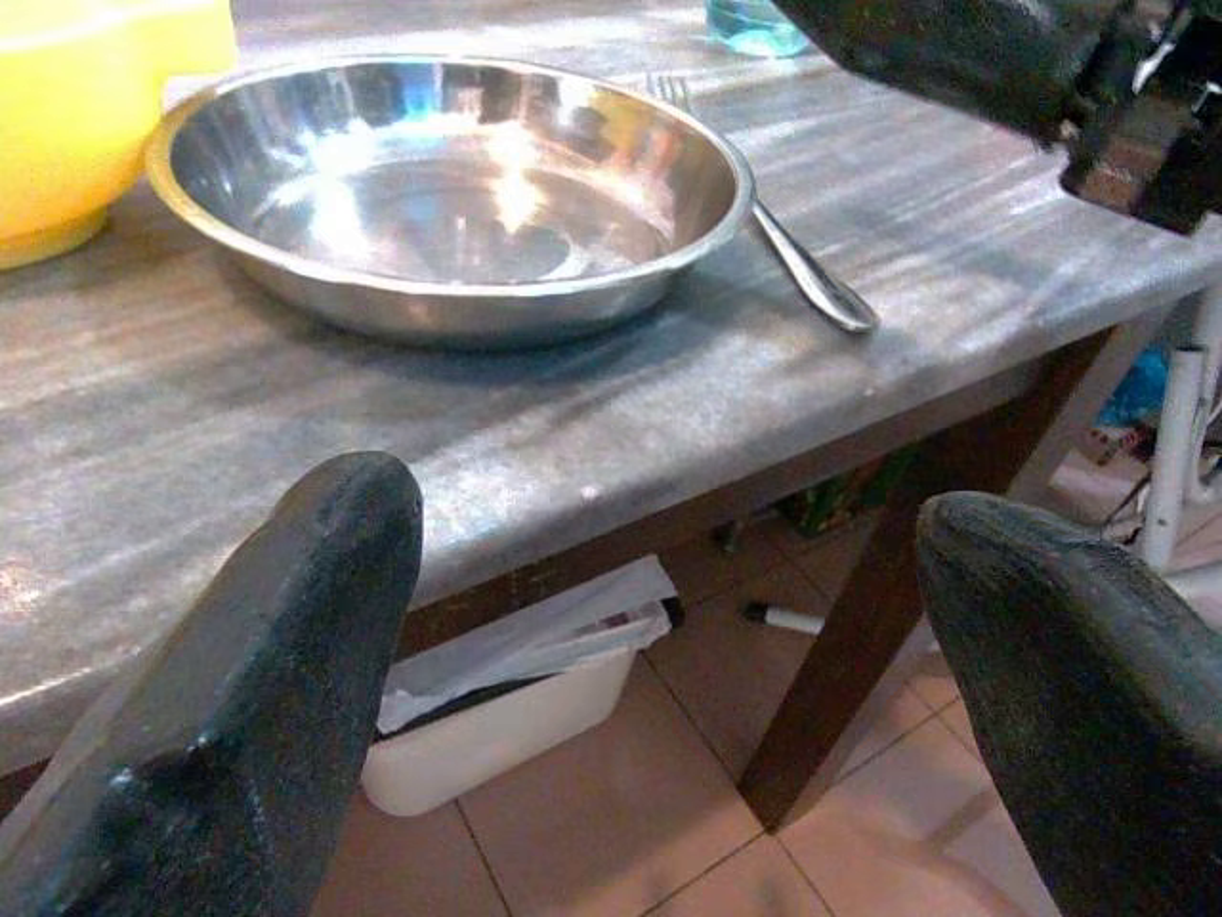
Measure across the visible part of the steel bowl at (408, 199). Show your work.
True size ≈ 14.9 cm
Endpoints: (155, 187), (743, 216)
Size in pixels = √((743 - 155)² + (216 - 187)²) = 589 px
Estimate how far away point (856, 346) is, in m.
0.227
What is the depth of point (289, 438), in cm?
17.4
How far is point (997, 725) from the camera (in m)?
0.082
